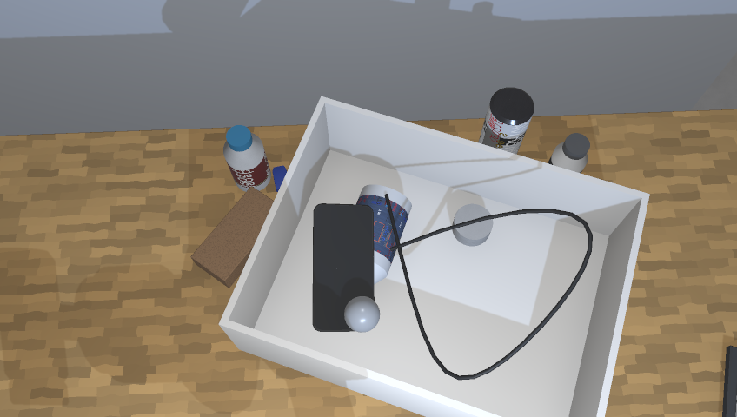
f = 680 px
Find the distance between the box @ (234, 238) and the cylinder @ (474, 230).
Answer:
30.2 cm
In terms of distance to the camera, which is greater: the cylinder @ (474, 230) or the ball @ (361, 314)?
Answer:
the cylinder
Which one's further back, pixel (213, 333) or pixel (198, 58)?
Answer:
pixel (198, 58)
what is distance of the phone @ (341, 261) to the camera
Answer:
78.1 cm
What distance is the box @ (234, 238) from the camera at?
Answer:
84.9 cm
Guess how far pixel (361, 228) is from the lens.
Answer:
79.3 cm
